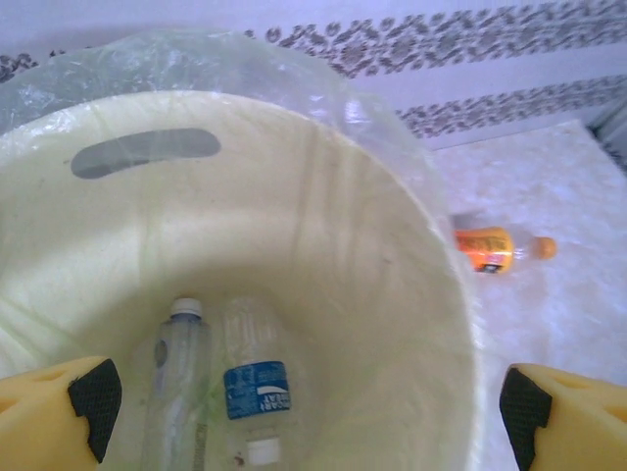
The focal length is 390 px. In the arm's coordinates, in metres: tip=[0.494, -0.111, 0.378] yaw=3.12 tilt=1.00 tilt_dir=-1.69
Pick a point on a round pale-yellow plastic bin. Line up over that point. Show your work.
Round pale-yellow plastic bin: at (323, 196)
Spot straight below the gripper: (256, 444)
Error right in the image: about 0.024 m
Error up in the image: about 0.131 m
Image right, in the arm's axes = (cos(yaw), sin(yaw)) = (cos(3.12), sin(3.12)) = (-1.000, 0.022)
Image up, in the arm's axes = (-sin(yaw), cos(yaw)) = (-0.022, -1.000)
Move = error right * image right + error up * image up = 0.024 * (-1.000, 0.022) + 0.131 * (-0.022, -1.000) = (-0.027, -0.130) m
Goal = tip + move = (0.494, -0.111) + (-0.027, -0.130) = (0.467, -0.241) m
Distance to move = sqrt((-0.027)^2 + (-0.130)^2) = 0.133 m
Lined up before moving (within 0.02 m)? 0.133 >= 0.02, so no
